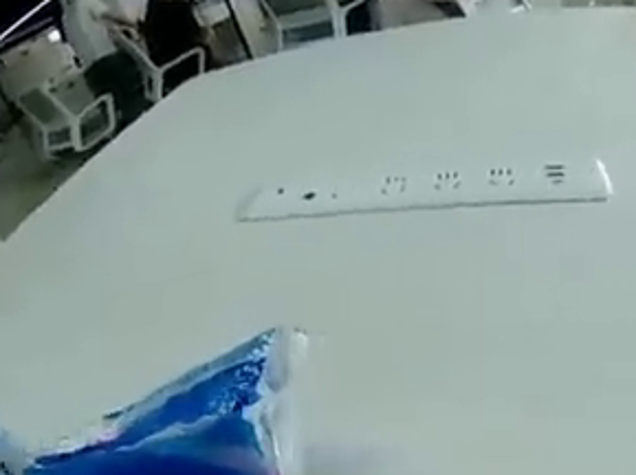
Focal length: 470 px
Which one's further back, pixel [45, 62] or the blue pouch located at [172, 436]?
pixel [45, 62]
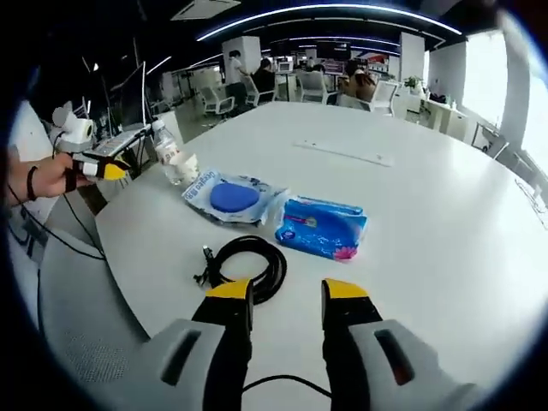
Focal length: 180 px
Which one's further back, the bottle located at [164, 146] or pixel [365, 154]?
pixel [365, 154]
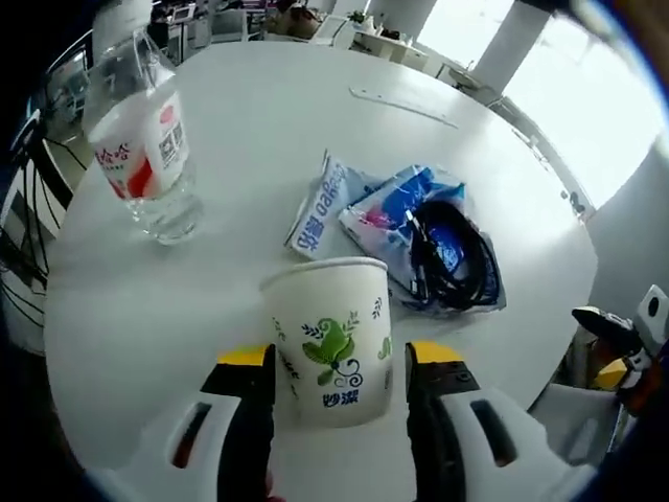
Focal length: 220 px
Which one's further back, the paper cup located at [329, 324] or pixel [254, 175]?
pixel [254, 175]
